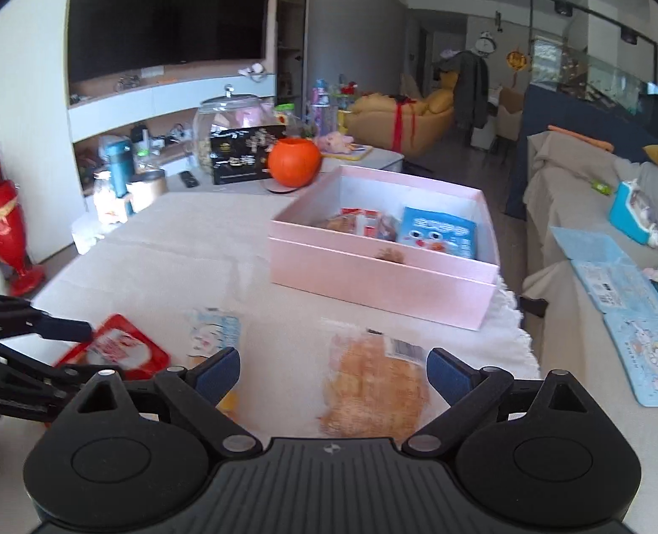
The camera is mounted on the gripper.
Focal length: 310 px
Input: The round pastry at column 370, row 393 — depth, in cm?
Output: 16.3 cm.
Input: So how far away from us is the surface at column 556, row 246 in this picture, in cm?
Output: 68.1 cm.
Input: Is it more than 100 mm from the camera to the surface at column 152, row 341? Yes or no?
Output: Yes.
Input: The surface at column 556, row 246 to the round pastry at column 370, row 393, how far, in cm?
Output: 79.1 cm.
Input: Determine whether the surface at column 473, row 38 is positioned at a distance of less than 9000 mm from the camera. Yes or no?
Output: Yes.
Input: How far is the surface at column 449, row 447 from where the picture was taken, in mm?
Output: 52 mm.
